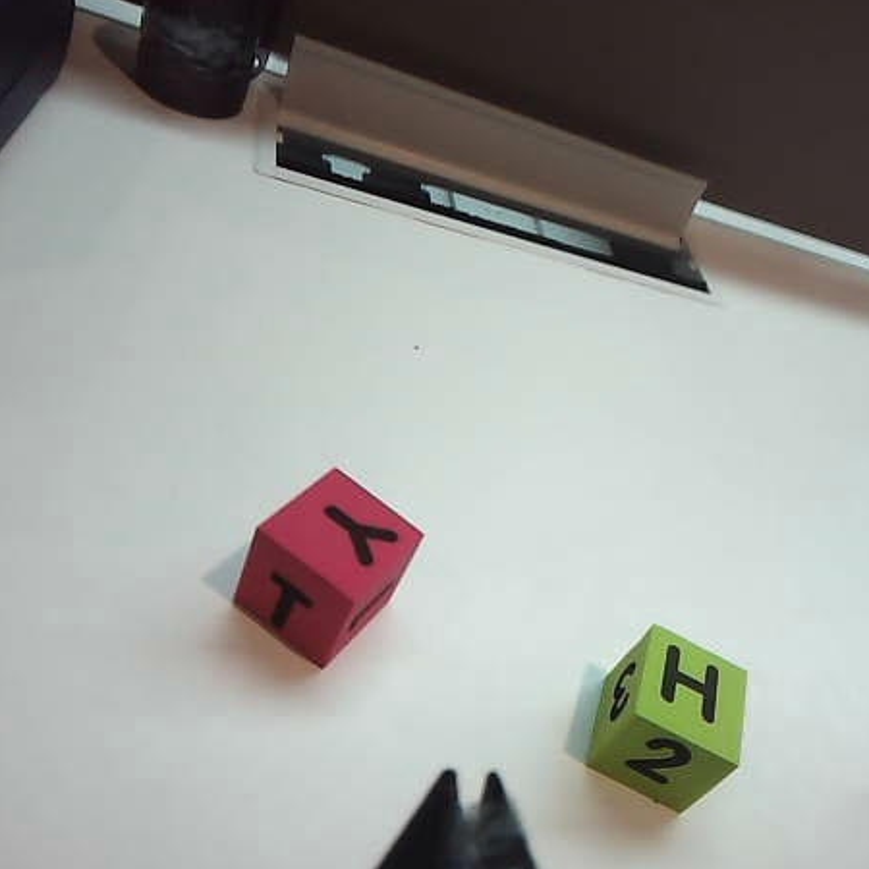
Does aligning the hand with the pinkish-red block at (329, 559) involve moving right?

No.

What distance is the pinkish-red block at (329, 559) from the camera at (cm)?

34.9

Gripper needs to go left or right to reach the lime green block at (667, 732)?

right

Distance from the jaw tips to the lime green block at (667, 732) along the approach axis (cm)?

20.0

